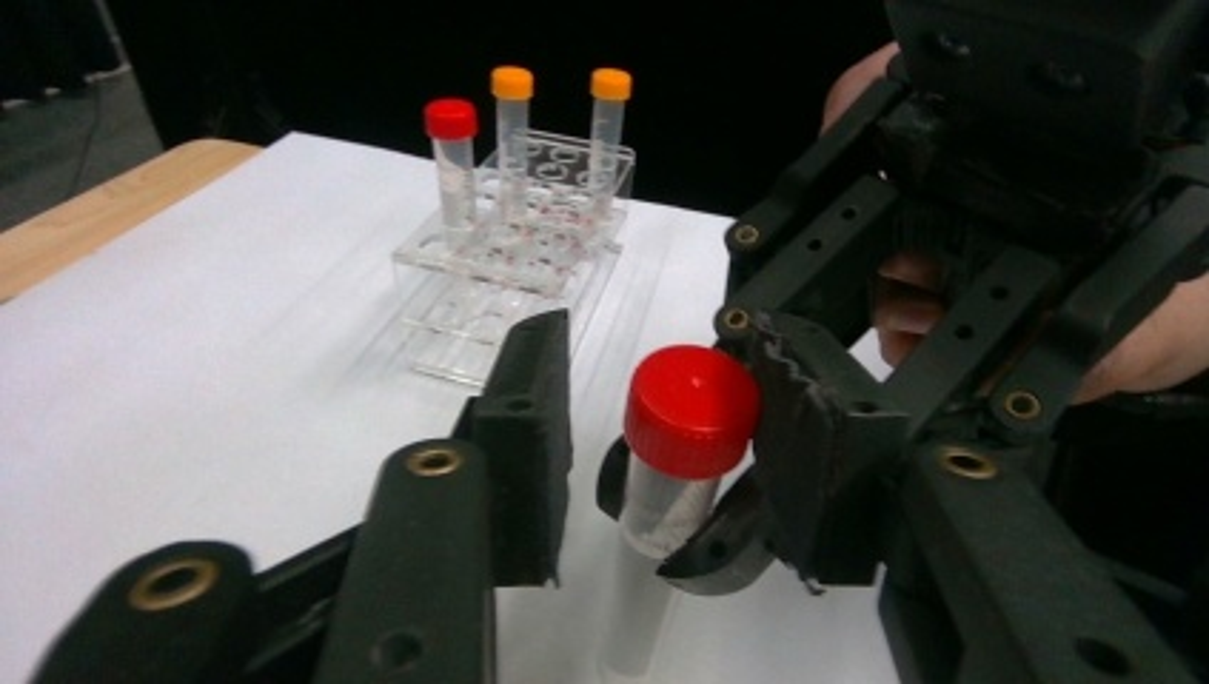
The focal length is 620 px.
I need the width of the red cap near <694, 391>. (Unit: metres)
0.020 m
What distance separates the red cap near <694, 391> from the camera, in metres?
0.097 m
